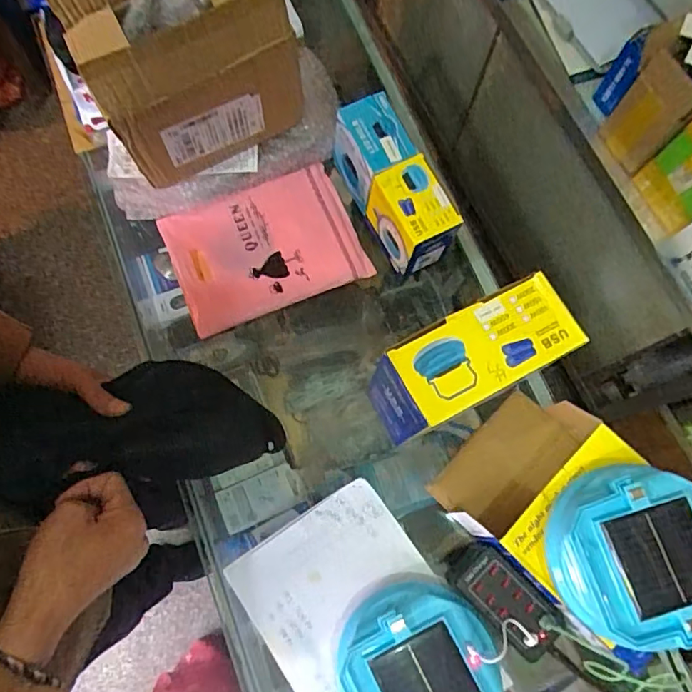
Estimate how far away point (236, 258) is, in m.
0.737
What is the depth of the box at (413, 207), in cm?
69.6
